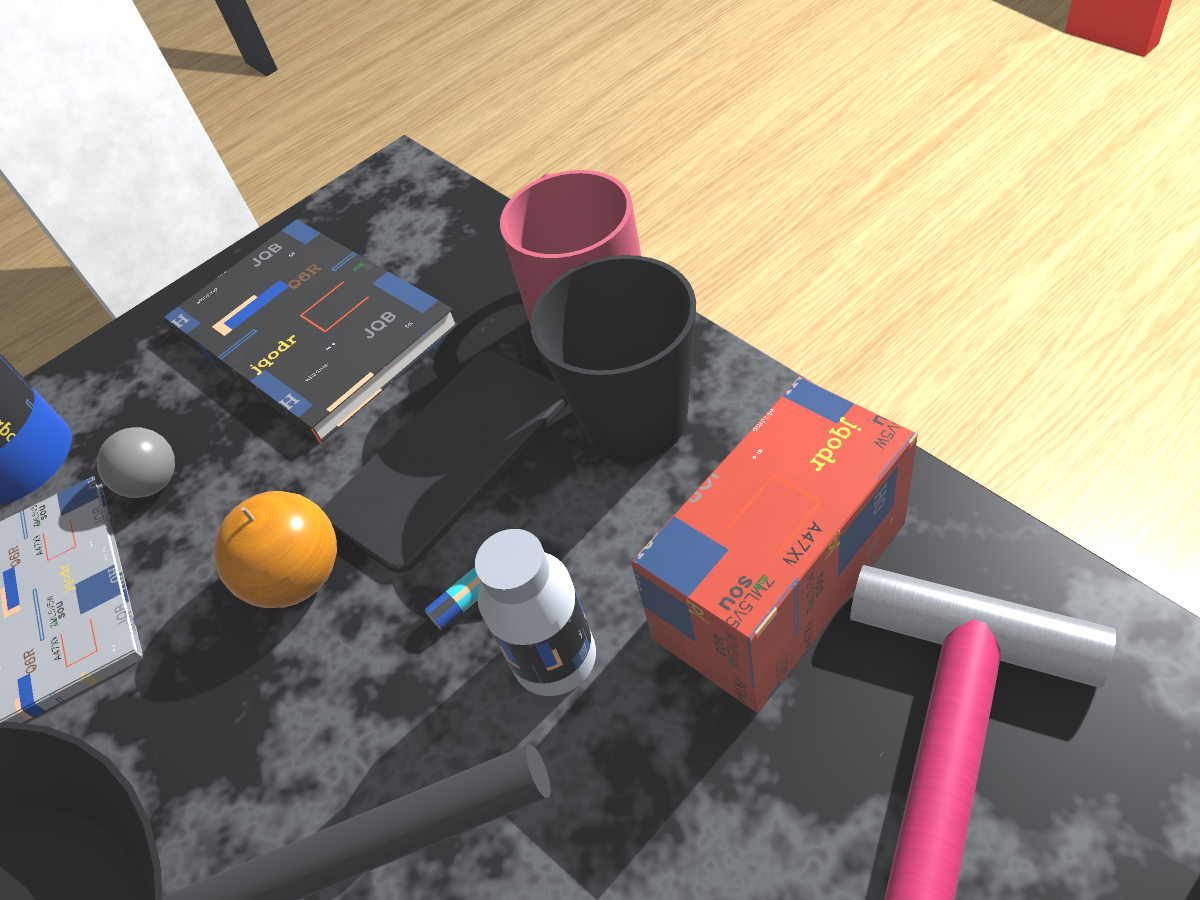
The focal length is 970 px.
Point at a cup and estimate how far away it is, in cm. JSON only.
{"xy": [618, 333], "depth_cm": 56.1}
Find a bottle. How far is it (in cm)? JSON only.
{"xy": [534, 613], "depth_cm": 41.9}
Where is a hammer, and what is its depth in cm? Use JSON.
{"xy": [964, 704], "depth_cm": 41.3}
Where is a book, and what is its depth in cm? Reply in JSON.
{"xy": [311, 327], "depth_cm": 64.8}
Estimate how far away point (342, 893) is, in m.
0.43
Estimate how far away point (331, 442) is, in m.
0.60
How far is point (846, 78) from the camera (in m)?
2.22
